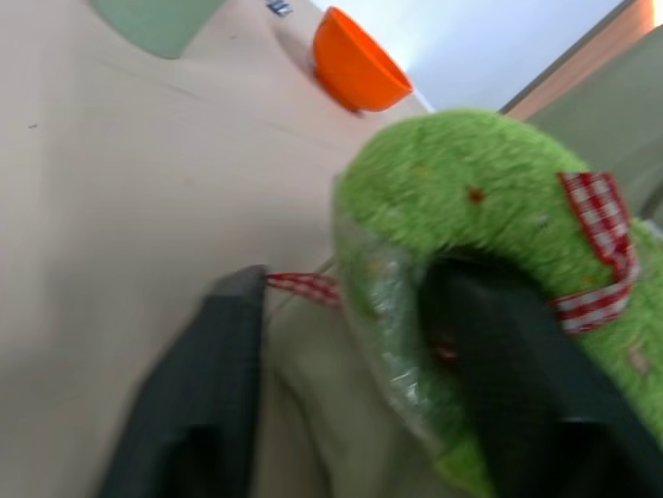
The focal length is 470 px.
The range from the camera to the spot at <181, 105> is 22.9 cm.
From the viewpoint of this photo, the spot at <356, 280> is 9.2 cm away.
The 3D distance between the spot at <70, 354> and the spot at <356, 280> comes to 7.2 cm.
